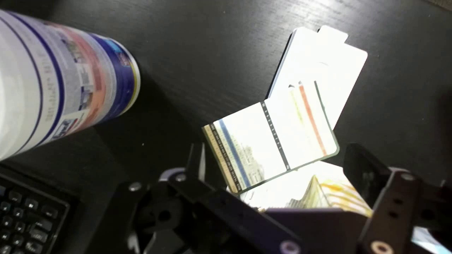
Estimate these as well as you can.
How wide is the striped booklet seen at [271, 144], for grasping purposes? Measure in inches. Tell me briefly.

About 3.9 inches.

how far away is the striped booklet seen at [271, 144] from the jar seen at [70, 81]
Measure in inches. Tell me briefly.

Just about 9.2 inches.

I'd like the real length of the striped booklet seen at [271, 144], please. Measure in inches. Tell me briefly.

5.9 inches.

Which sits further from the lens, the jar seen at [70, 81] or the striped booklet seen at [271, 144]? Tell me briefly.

Farther: the striped booklet

